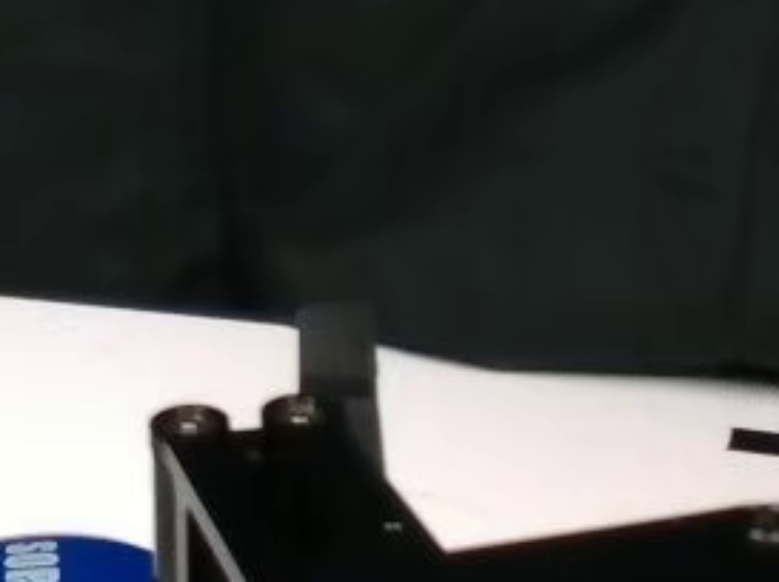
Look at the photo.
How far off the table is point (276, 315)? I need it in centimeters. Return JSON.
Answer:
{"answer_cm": 0.0}
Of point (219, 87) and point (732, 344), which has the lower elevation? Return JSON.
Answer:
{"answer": "point (732, 344)"}
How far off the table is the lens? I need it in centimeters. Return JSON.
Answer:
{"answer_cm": 21.5}
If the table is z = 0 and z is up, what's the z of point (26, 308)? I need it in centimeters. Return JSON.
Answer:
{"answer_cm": 0.0}
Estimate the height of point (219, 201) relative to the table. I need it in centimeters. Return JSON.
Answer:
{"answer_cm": 3.4}
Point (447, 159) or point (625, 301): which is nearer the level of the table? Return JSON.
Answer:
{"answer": "point (625, 301)"}
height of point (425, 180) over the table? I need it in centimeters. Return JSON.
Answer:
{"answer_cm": 5.7}
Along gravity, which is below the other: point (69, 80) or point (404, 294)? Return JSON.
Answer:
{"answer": "point (404, 294)"}
